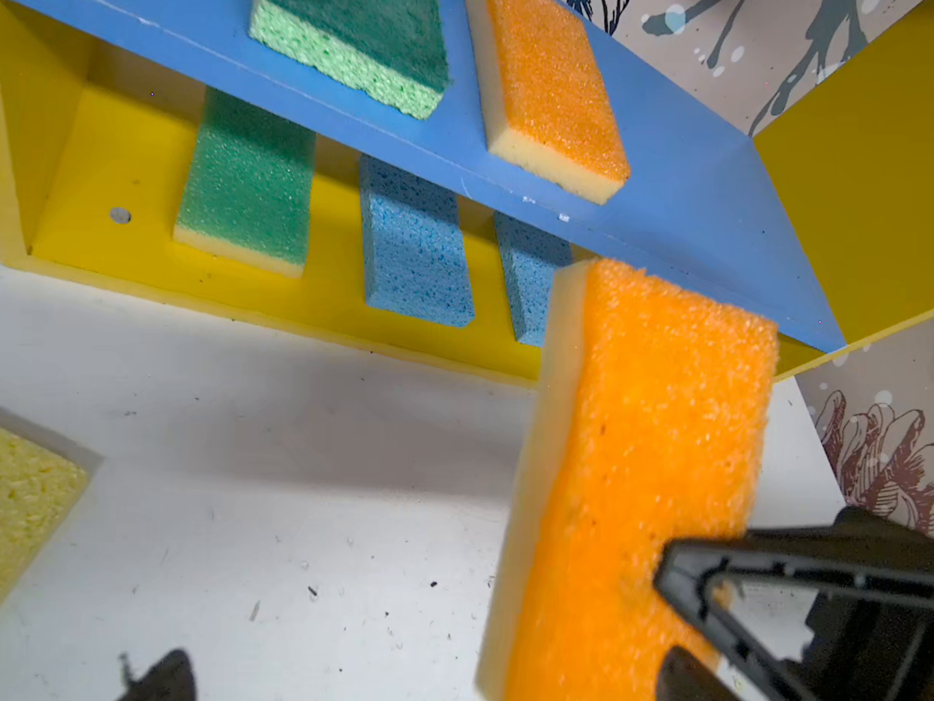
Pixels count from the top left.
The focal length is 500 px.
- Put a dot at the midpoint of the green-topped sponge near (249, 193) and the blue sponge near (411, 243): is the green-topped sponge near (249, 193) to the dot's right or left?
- left
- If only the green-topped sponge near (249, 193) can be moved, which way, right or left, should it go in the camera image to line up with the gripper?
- right
